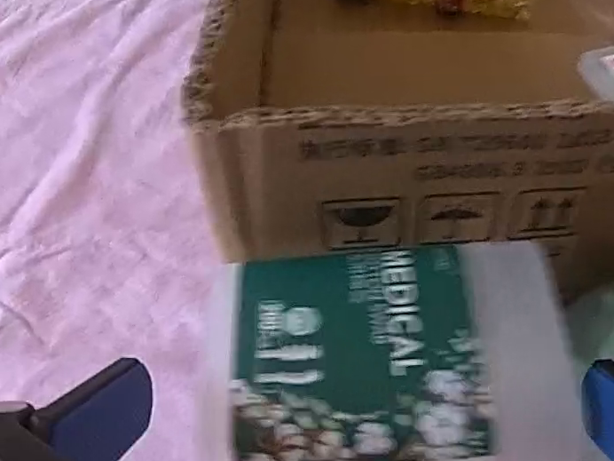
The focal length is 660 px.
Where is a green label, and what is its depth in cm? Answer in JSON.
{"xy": [357, 351], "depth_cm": 14.3}
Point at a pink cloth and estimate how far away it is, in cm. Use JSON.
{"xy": [17, 239], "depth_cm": 21.3}
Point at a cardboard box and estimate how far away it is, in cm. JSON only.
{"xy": [342, 123], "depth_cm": 14.0}
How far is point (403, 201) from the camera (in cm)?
16.0
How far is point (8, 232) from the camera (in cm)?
21.6
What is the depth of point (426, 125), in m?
0.143
